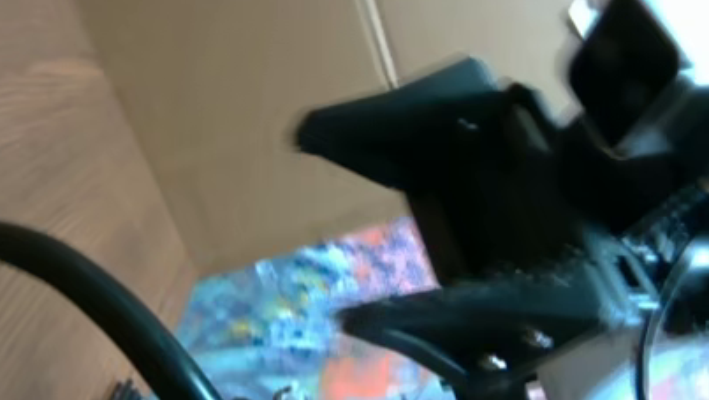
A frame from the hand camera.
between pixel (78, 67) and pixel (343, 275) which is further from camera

pixel (343, 275)

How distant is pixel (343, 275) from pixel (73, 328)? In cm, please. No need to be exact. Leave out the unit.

58

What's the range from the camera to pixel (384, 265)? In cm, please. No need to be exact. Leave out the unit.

109

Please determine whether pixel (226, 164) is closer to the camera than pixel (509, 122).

No.

